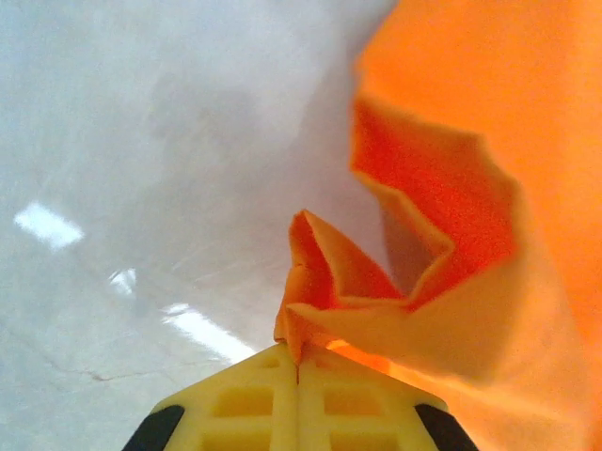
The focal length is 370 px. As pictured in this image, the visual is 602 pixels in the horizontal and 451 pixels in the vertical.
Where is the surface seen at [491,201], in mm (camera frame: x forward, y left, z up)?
(119, -64, 8)

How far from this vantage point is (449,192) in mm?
119

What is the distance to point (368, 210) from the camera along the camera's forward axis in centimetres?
12.5

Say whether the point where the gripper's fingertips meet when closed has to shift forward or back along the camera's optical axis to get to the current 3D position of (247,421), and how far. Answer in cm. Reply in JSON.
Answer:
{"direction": "back", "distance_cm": 3.4}

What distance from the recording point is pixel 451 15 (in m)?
0.114

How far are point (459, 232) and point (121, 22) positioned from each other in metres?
0.116

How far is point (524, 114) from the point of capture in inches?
4.98

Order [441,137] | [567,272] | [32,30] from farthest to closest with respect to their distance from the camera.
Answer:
[567,272], [441,137], [32,30]

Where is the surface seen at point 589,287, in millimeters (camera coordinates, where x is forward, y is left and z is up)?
(145, -117, -24)

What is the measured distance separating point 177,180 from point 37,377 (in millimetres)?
77

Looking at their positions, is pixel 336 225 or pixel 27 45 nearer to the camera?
pixel 27 45

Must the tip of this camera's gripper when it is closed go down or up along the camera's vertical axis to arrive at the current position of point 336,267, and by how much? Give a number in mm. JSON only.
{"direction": "up", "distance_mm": 24}

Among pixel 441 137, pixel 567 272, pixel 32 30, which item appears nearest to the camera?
pixel 32 30

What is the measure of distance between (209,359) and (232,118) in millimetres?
80

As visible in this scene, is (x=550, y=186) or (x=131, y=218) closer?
(x=131, y=218)

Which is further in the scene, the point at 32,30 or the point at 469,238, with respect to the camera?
the point at 469,238

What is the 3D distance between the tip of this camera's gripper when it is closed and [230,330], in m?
0.040

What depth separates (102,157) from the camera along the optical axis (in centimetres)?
10.3

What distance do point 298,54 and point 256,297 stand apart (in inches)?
3.05

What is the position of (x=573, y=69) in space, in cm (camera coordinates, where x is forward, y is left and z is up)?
(12.4, -9.4, 5.3)

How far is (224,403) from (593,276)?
0.152m

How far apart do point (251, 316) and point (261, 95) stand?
7.2 cm

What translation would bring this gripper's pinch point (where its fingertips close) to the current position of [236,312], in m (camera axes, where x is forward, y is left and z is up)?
(0.031, 0.021, 0.006)

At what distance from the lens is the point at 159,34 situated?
99 millimetres

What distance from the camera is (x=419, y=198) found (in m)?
0.121

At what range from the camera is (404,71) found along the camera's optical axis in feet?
0.379

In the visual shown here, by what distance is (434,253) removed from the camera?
0.413 ft
